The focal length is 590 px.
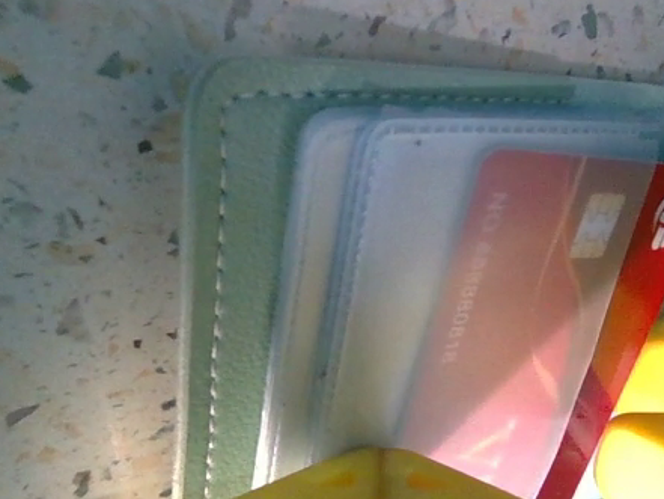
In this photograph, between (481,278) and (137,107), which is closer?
(137,107)

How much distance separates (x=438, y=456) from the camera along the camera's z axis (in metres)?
0.097

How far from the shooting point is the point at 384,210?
7.4cm

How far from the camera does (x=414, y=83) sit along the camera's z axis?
75 mm

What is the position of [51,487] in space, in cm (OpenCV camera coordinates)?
(-3.6, 3.1, 7.7)

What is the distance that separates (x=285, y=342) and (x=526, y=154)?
4.2 centimetres

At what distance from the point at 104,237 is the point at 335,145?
28 mm

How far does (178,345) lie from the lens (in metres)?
0.077

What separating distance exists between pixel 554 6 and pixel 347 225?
0.145 feet

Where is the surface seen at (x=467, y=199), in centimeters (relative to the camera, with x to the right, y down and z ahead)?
(1.8, -0.7, 7.8)

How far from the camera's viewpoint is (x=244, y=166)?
6.9 centimetres

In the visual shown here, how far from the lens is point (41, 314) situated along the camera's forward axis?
2.65 inches

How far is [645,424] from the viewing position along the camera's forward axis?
89 mm

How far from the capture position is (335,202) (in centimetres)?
7.2

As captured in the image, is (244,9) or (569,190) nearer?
(244,9)

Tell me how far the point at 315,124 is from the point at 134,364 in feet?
0.123

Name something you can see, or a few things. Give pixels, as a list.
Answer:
- clear pocket [521, 297]

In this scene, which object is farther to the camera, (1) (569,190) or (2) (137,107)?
(1) (569,190)
